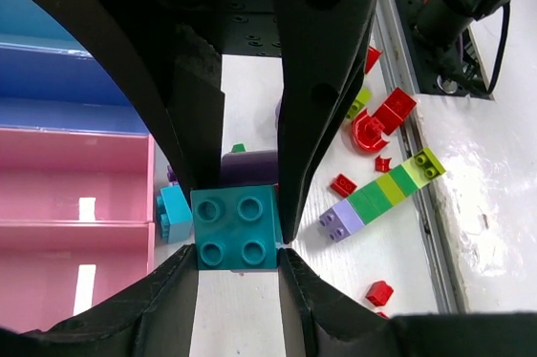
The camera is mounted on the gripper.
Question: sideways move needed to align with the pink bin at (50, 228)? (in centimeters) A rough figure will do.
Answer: Left by 14 centimeters

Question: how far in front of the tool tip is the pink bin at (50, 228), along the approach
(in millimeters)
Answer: 79 millimeters

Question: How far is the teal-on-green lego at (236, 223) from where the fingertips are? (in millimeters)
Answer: 18 millimeters

